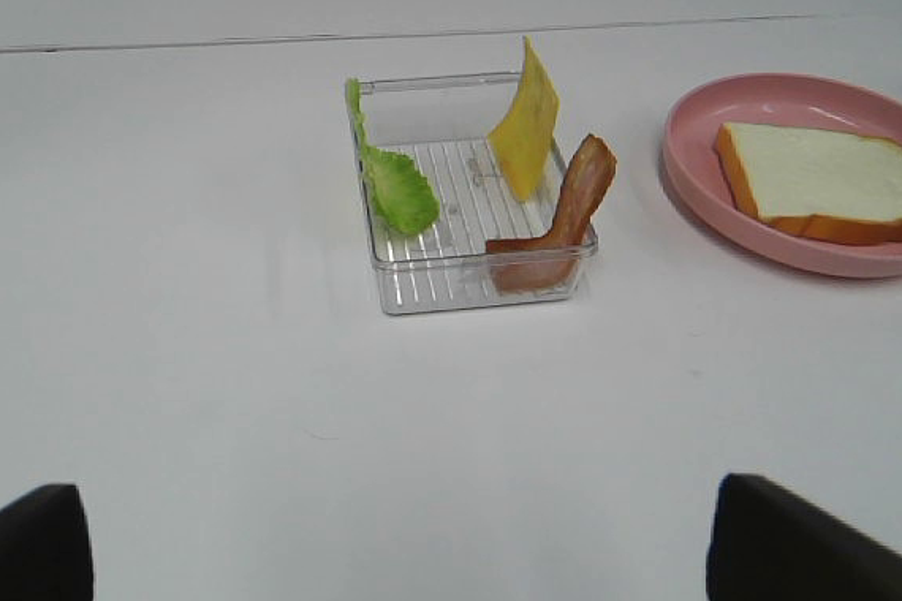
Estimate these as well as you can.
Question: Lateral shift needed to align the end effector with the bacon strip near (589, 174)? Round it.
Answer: 12 cm right

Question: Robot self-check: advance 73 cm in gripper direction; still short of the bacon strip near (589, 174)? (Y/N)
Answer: N

